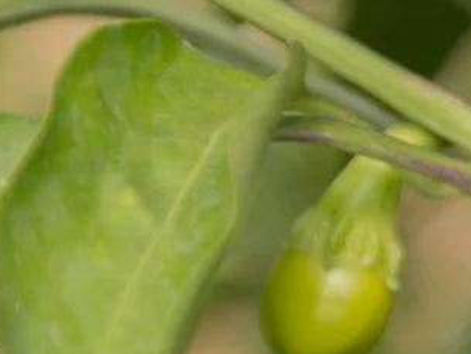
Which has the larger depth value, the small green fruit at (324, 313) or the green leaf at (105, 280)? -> the small green fruit
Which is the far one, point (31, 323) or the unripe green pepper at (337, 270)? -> the unripe green pepper at (337, 270)
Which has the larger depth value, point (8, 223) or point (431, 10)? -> point (431, 10)
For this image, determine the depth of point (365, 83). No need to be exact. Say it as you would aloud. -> one hundred ninety-six millimetres
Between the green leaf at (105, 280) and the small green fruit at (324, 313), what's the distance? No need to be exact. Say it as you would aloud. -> thirty-seven millimetres
